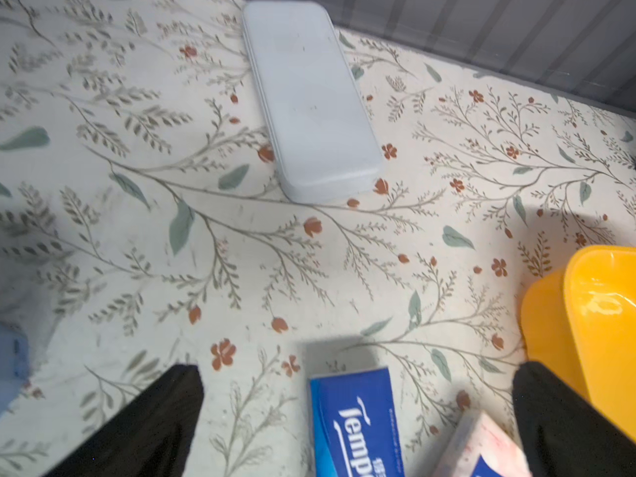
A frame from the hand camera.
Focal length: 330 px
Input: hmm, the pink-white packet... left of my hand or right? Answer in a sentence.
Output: The answer is right.
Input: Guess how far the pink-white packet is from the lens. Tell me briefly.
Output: Looks like 8.2 inches.
